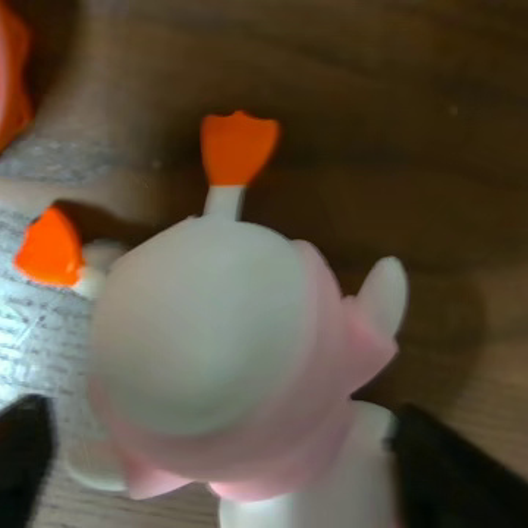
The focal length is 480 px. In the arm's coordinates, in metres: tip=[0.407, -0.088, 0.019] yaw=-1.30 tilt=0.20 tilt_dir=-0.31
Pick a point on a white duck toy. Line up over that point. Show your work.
White duck toy: at (238, 349)
Spot straight below the gripper: (217, 436)
Error right in the image ≈ 0.002 m
Error up in the image ≈ 0.025 m
Image right, in the arm's axes = (cos(yaw), sin(yaw)) = (cos(-1.30), sin(-1.30)) = (0.267, -0.964)
Image up, in the arm's axes = (-sin(yaw), cos(yaw)) = (0.964, 0.267)
Move = error right × image right + error up × image up = 0.002 × (0.267, -0.964) + 0.025 × (0.964, 0.267) = (0.025, 0.005) m
New position = tip + move = (0.407, -0.088) + (0.025, 0.005) = (0.432, -0.083) m
Distance to move = √(0.025² + 0.005²) = 0.025 m
Already lined up (within 0.02 m)? 0.025 ≥ 0.02, so no
